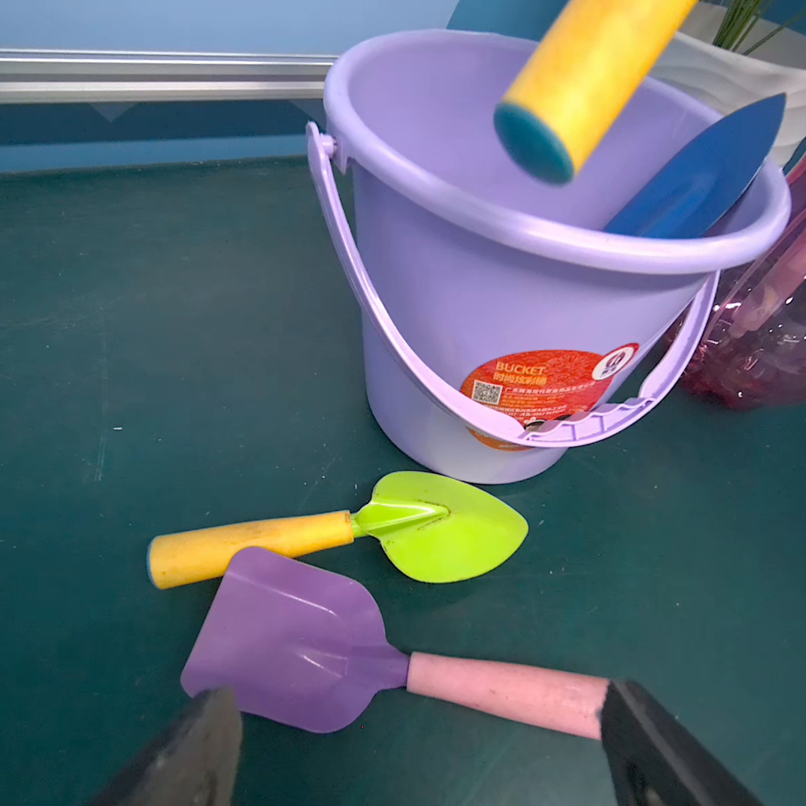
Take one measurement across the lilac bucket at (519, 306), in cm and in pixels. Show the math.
True span ≈ 20.4 cm
Edges: (327, 118), (683, 369)
Span in pixels = √((683 − 327)² + (369 − 118)²) = 436 px
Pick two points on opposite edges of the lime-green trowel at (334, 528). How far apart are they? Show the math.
True span ≈ 18.5 cm
Edges: (182, 532), (527, 525)
Span in pixels = √((527 − 182)² + (532 − 525)²) = 345 px
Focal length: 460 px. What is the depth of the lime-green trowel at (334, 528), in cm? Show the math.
Distance = focal length × true span ÷ span in pixels = 460 × 18.5 ÷ 345 = 24.7 cm
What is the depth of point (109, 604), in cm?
22.5
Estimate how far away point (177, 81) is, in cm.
41.4
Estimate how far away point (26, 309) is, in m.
0.323
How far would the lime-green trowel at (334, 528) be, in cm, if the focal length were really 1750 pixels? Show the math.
Distance = focal length × true span ÷ span in pixels = 1750 × 18.5 ÷ 345 = 93.8 cm
